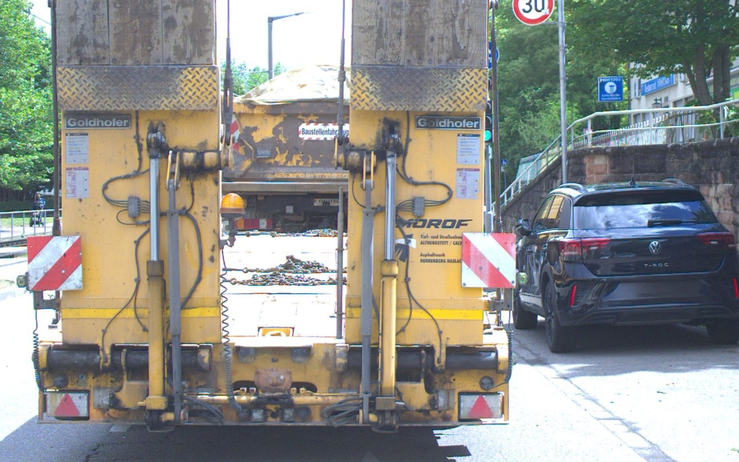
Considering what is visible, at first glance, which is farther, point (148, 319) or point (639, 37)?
point (639, 37)

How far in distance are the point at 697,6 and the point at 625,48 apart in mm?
2714

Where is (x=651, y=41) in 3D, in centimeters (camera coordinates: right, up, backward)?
(443, 295, -2532)

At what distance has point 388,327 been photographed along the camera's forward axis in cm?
841

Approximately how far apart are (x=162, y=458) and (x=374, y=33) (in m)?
2.65

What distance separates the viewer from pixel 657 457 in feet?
30.6

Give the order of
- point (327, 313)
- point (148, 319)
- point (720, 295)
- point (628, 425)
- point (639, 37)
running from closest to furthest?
point (148, 319), point (327, 313), point (628, 425), point (720, 295), point (639, 37)

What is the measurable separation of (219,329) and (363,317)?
0.76 meters

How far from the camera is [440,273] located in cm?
844

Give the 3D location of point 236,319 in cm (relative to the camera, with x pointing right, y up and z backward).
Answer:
(-70, -46, -845)

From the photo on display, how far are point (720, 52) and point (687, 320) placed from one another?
476 inches

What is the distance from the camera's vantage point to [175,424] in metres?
8.29

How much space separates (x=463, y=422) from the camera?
8628mm

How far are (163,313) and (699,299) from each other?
7.21 m

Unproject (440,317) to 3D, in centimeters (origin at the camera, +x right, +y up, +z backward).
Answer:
(38, -46, -851)

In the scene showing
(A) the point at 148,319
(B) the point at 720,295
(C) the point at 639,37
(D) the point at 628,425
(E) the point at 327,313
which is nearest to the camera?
(A) the point at 148,319

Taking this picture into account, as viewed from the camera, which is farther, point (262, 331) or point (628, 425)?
point (628, 425)

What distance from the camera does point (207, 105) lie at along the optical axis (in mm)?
8288

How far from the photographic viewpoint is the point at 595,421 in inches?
423

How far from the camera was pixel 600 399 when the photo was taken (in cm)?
1183

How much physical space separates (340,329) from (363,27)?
1758mm

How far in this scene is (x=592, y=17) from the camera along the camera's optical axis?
25.0 meters
